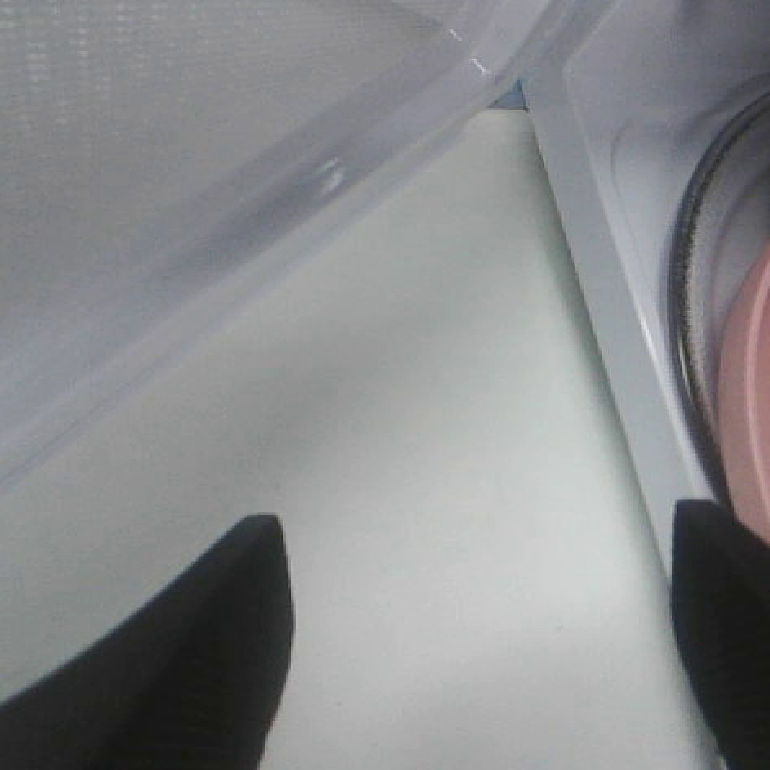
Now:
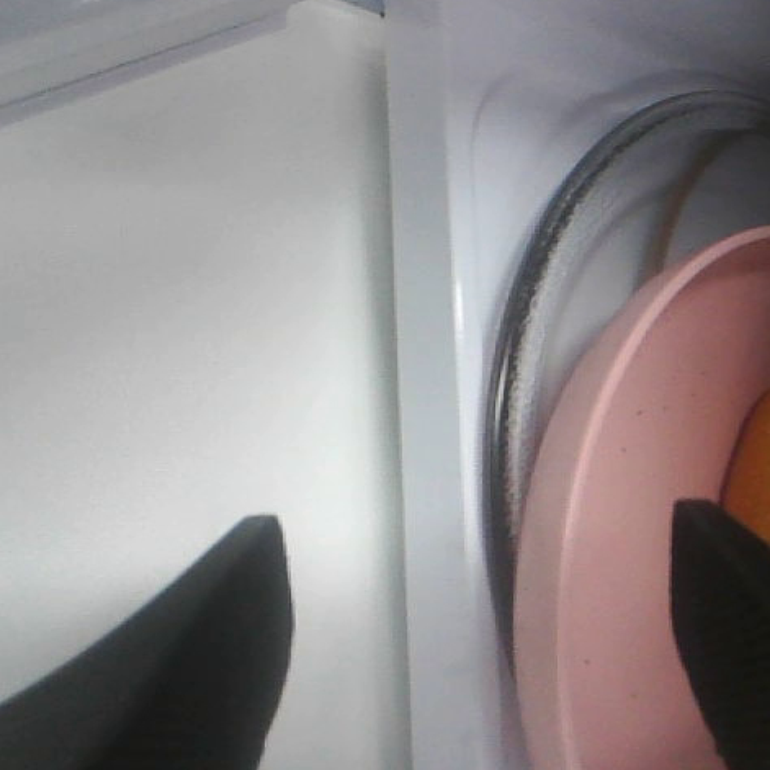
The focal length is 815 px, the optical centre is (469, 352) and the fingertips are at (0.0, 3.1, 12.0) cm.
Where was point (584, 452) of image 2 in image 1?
[748, 377]
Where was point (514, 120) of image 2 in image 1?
[641, 151]
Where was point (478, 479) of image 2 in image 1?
[678, 407]
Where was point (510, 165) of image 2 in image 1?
[646, 183]
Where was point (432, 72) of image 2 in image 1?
[573, 136]
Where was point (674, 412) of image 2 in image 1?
out of view
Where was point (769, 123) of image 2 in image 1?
out of view
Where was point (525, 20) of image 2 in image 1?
[631, 79]
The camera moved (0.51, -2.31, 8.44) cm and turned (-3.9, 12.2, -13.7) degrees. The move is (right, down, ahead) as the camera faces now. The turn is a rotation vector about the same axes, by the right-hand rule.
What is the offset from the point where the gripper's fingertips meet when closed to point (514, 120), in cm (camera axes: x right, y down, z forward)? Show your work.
Same point in image 1: (641, 151)
Lens distortion: small
Without the rotation = (641, 151) rotated by (3.9, -12.2, 13.7) degrees = (517, 124)
Disparity in y = 124 − 120 = 4 px, too small to triangulate
Estimated depth ≈ 22.8 cm
Right of the camera = (x − centre x) × depth ÷ focal length = (514 − 469) × 22.8 ÷ 815 = 1.3 cm
Down from the camera = (y − centre y) × depth ÷ focal length = (120 − 352) × 22.8 ÷ 815 = -6.5 cm
Offset = (right, down, depth) − fingertips = (1.3, -6.5, 22.8) − (0.0, 3.1, 12.0) = (1.3, -9.6, 10.8) cm
Between the fingers? no
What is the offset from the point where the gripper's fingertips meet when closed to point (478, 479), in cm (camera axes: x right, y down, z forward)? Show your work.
Same point in image 1: (678, 407)
Lens distortion: small
Without the rotation = (678, 407) rotated by (3.9, -12.2, 13.7) degrees = (489, 377)
Disparity in y = 377 − 479 = -102 px
Pixels from centre = 377 − 352 = 25 px
Depth = (focal length × move down − pixels from centre × move ahead) ÷ disparity = (815 × (-2.31) − 25 × 8.44) ÷ (-102) = (-1882.65 − 211) ÷ (-102) = -2093.65 ÷ (-102) = 20.5 cm
Right of the camera = (x − centre x) × depth ÷ focal length = (478 − 469) × 20.5 ÷ 815 = 0.2 cm
Down from the camera = (y − centre y) × depth ÷ focal length = (479 − 352) × 20.5 ÷ 815 = 3.2 cm
Offset = (right, down, depth) − fingertips = (0.2, 3.2, 20.5) − (0.0, 3.1, 12.0) = (0.2, 0.1, 8.5) cm
Between the fingers? no
